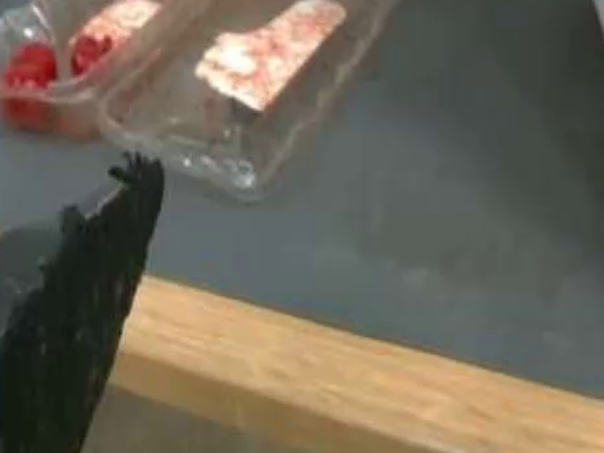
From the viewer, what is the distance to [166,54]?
1.345 ft

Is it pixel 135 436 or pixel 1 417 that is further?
pixel 135 436

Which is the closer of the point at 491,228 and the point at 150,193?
the point at 150,193

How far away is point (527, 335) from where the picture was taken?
0.795 feet

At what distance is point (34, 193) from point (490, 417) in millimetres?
255

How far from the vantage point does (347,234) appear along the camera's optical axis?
0.294 metres

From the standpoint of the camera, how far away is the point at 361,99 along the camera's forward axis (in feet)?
1.191

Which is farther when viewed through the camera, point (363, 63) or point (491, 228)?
point (363, 63)

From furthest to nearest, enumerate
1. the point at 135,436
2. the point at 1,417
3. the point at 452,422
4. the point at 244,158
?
the point at 135,436
the point at 244,158
the point at 452,422
the point at 1,417

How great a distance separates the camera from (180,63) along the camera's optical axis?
0.409 metres

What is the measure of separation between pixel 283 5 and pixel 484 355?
271mm

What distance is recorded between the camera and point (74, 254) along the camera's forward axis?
0.335ft

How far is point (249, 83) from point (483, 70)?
14.0cm

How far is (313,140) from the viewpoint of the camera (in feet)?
1.128

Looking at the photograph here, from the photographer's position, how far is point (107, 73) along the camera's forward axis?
0.375m

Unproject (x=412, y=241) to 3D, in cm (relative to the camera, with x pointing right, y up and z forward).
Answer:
(5.2, -0.5, 28.5)

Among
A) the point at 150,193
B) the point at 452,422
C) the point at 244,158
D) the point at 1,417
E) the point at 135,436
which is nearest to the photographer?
the point at 1,417

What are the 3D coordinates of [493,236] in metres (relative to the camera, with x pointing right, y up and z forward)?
(0.088, -0.004, 0.280)

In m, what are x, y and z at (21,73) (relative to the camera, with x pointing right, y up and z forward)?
(-0.163, 0.068, 0.388)

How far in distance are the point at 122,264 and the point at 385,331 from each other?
15.6 cm

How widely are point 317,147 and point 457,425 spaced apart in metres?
0.151

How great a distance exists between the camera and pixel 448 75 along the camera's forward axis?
14.43 inches

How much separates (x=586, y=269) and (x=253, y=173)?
0.555ft
